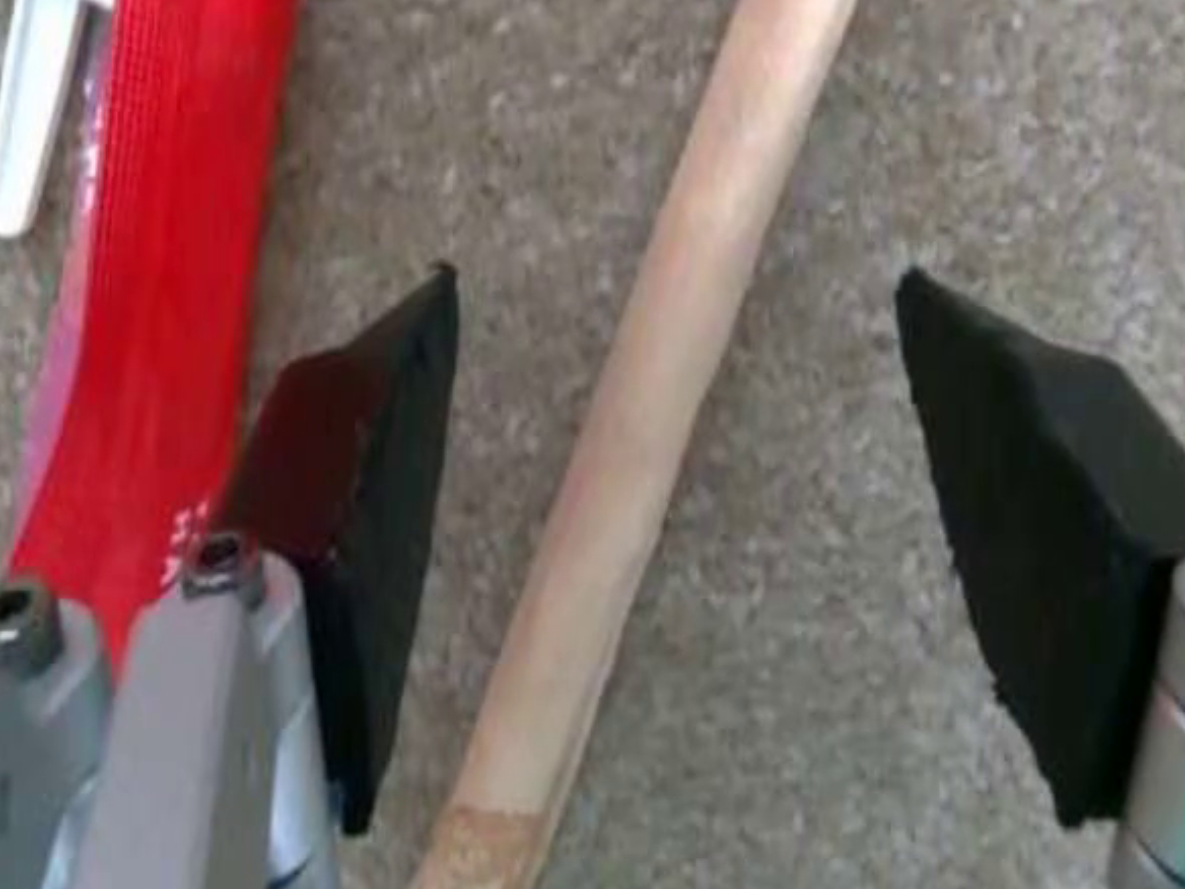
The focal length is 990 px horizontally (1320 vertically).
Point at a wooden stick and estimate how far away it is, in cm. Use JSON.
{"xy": [467, 875], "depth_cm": 15.9}
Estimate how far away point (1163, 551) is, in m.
0.082
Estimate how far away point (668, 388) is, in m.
0.148
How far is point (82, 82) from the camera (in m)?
0.153
